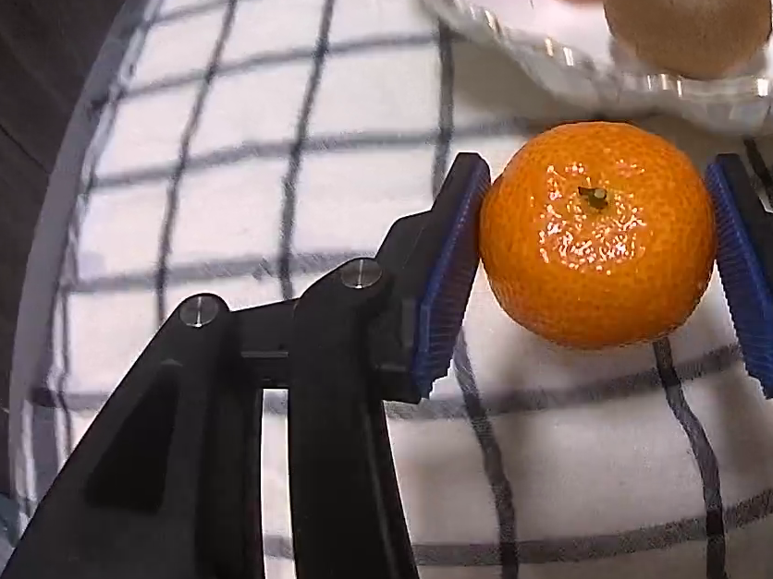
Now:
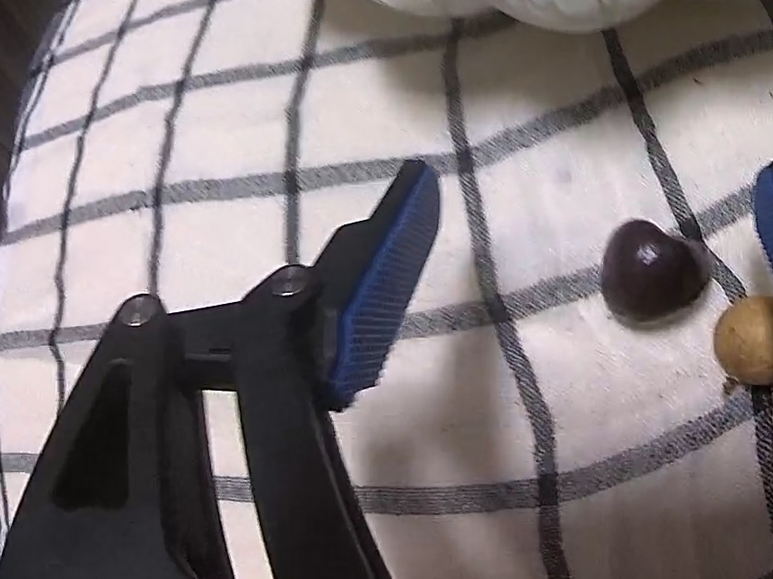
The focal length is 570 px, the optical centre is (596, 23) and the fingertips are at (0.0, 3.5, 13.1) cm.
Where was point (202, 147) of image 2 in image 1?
[332, 217]
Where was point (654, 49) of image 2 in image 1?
out of view
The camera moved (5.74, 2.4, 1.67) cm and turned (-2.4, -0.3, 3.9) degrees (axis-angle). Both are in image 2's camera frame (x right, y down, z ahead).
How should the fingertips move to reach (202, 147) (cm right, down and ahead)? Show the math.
Match in image 1: (332, 217)
Lens distortion: too large to triangulate
Estimated depth: about 17.5 cm
Right of the camera: about -15.0 cm
Down from the camera: about 4.7 cm
Offset = (right, down, depth) - fingertips = (-15.0, 4.7, 17.5) - (0.0, 3.5, 13.1) = (-15.0, 1.2, 4.4) cm
Between the fingers? no
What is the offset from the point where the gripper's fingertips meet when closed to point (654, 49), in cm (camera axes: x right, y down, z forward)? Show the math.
Match in image 1: out of view, so can't triangulate
Estimated depth: about 19.9 cm
Right of the camera = (x - centre x) * depth / focal length = (654 - 596) * 19.9 / 570 = 2.0 cm
Down from the camera = (y - centre y) * depth / focal length = (49 - 23) * 19.9 / 570 = 0.9 cm
Offset = (right, down, depth) - fingertips = (2.0, 0.9, 19.9) - (0.0, 3.5, 13.1) = (2.0, -2.6, 6.8) cm
Between the fingers? no
